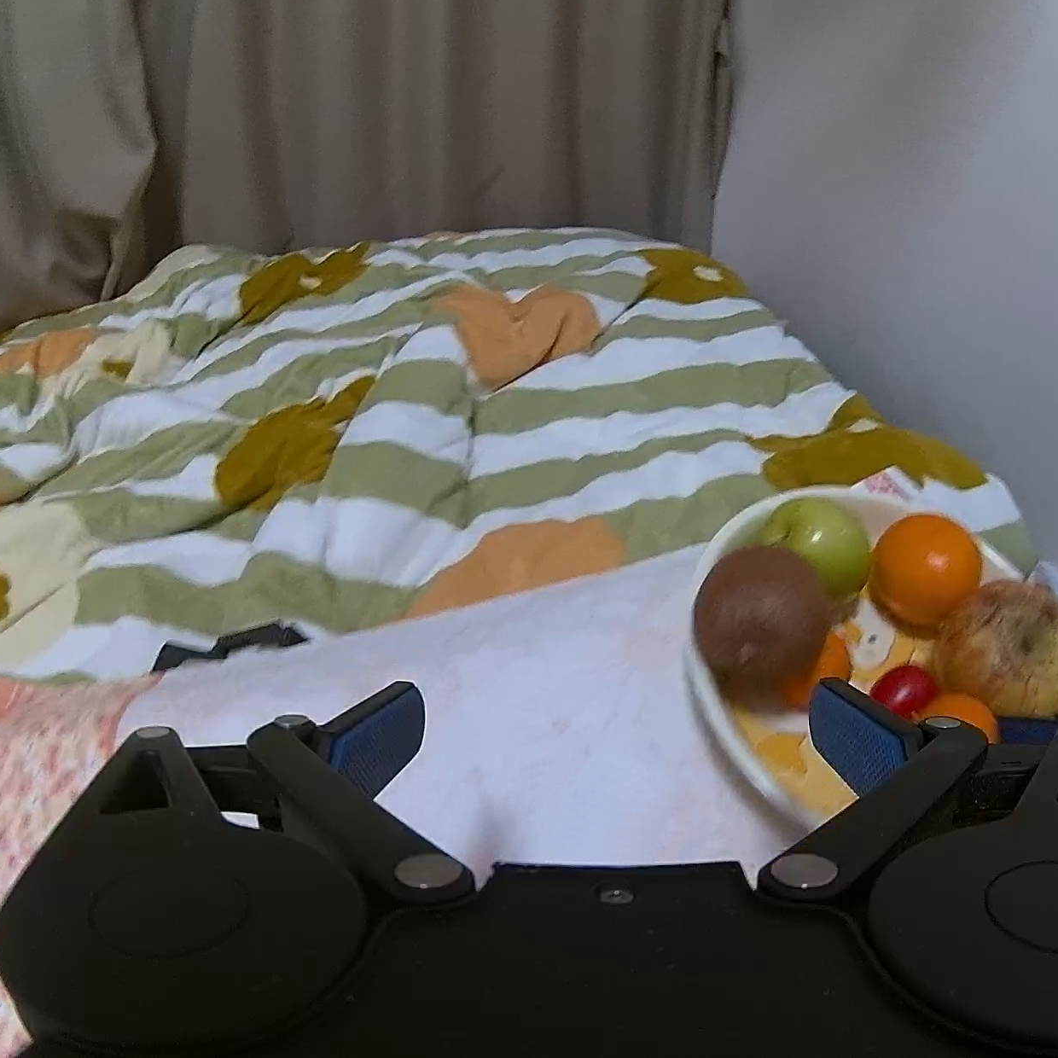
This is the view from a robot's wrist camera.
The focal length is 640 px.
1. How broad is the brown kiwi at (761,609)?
2.1 inches.
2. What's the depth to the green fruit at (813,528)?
10.8 inches.
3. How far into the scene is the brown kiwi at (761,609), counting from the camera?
8.9 inches.
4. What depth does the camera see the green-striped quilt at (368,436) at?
22.5 inches.
